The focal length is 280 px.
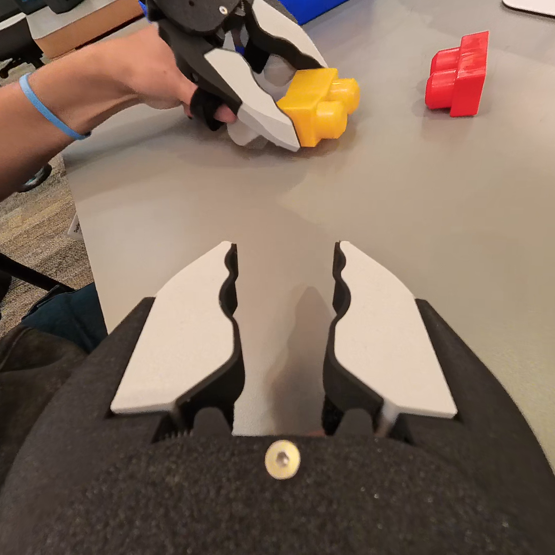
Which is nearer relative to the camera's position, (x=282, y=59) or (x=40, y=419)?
(x=40, y=419)

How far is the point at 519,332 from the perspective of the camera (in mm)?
144

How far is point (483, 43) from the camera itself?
0.21 meters

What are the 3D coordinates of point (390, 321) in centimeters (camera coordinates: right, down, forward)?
(3.4, 1.3, 8.3)

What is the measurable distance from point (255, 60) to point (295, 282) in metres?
0.22

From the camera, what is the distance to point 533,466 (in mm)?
52

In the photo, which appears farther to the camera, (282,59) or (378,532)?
(282,59)

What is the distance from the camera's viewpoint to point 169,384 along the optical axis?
0.07 meters

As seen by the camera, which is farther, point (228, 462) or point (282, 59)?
point (282, 59)

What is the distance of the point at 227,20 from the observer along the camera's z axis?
0.693 feet

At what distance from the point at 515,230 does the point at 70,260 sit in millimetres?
1619

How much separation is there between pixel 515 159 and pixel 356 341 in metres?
0.21

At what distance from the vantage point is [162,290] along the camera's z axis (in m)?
0.10

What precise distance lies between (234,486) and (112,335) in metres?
0.05

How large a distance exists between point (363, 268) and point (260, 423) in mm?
104

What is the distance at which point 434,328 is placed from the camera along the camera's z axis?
80 millimetres

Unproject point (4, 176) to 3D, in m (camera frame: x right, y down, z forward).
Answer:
(-0.287, -0.107, 0.300)

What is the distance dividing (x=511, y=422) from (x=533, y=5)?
424mm

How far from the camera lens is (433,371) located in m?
0.07

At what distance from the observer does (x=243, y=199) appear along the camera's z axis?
23.7 centimetres

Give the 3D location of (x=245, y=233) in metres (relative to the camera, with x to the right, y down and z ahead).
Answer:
(-0.025, -0.035, 0.220)
